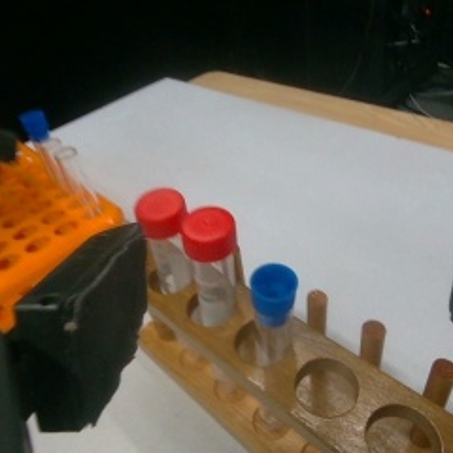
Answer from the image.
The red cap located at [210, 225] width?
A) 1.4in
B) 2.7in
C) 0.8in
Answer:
C) 0.8in
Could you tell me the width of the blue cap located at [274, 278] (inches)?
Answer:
0.6in
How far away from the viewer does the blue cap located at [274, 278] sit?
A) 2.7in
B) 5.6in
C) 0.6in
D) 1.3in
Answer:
B) 5.6in
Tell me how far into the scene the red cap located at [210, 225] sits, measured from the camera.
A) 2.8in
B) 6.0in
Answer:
B) 6.0in
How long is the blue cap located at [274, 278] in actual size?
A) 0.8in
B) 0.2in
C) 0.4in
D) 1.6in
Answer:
A) 0.8in
